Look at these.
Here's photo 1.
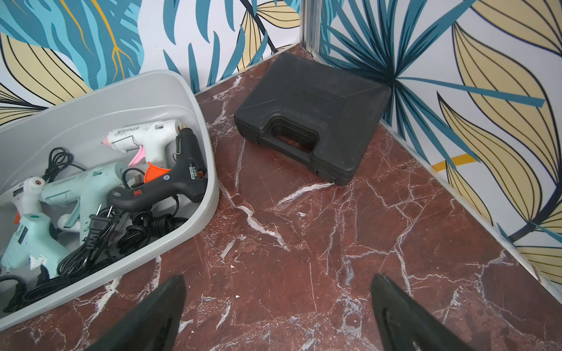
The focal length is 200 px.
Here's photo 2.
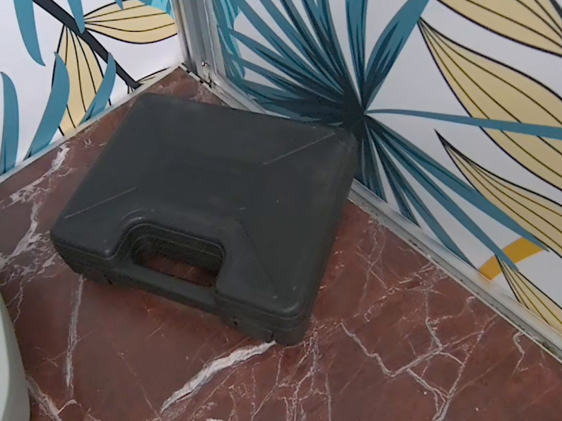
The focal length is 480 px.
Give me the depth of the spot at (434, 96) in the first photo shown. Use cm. 32.7cm.
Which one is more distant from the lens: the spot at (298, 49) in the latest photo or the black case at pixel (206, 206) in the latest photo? The spot at (298, 49) in the latest photo.
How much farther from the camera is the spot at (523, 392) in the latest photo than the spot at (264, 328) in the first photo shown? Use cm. 9.7cm.
